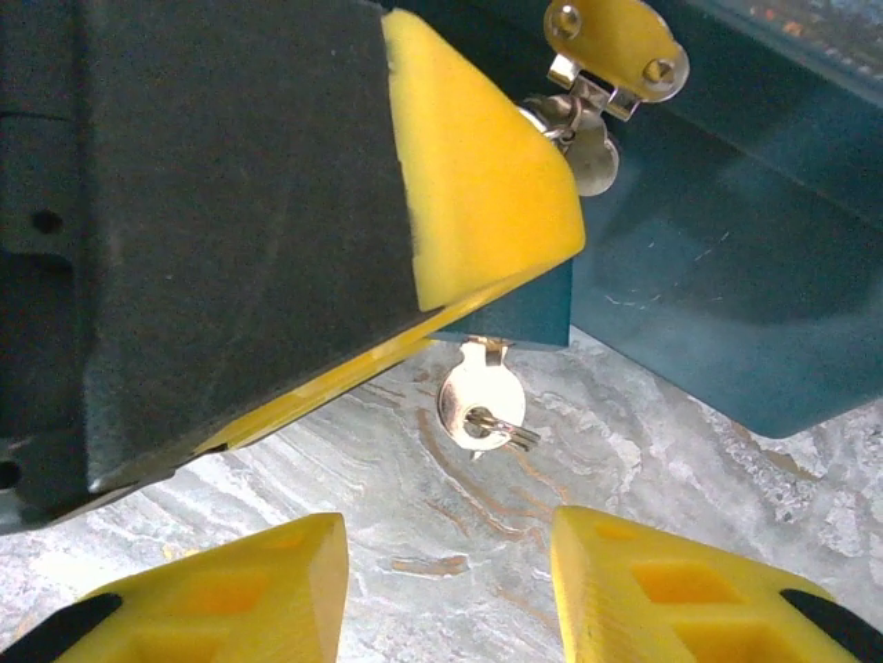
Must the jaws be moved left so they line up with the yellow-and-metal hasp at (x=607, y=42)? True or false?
False.
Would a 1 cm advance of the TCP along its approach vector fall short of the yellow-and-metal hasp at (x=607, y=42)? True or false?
True.
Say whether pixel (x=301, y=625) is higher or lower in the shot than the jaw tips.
Lower.
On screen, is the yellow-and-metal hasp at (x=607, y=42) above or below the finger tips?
Above.
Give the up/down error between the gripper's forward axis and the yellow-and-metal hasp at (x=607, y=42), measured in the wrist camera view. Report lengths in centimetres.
7.7 up
